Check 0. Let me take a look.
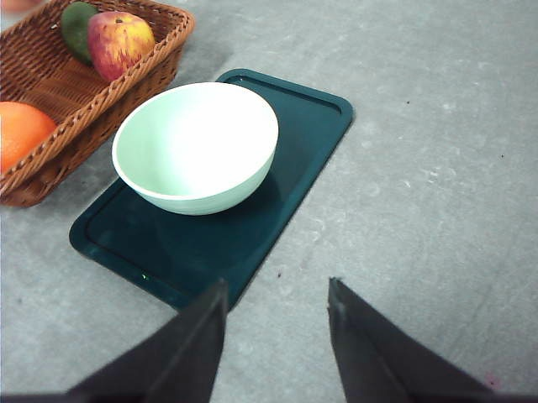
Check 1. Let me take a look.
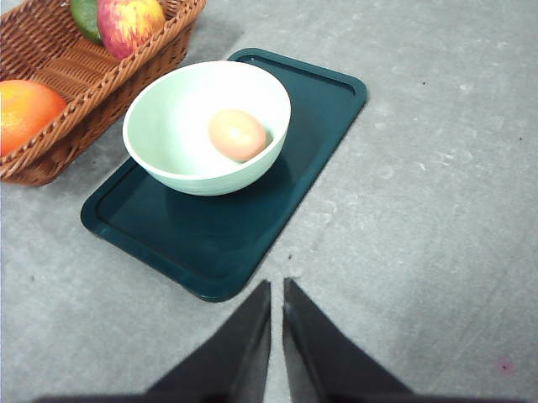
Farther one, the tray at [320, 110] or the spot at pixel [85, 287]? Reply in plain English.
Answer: The more distant is the tray at [320, 110].
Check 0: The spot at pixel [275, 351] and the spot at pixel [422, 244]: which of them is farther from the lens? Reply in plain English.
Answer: The spot at pixel [422, 244] is further away.
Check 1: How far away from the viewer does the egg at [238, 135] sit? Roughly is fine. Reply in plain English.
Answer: Around 31 cm.
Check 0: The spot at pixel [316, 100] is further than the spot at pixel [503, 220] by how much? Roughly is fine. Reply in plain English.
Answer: 9 cm farther.
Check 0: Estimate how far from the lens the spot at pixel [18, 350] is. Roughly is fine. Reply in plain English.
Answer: Estimated at 28 cm.
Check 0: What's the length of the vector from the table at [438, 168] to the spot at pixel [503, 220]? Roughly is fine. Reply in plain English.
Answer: Straight line: 7 cm.
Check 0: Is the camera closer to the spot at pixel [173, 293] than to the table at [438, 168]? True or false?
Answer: true
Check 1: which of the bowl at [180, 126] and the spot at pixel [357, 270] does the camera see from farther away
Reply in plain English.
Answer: It would be the bowl at [180, 126].
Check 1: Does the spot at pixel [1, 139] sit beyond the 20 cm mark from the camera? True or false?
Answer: true
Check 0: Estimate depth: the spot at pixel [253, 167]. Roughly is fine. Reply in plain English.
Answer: Maybe 34 cm.
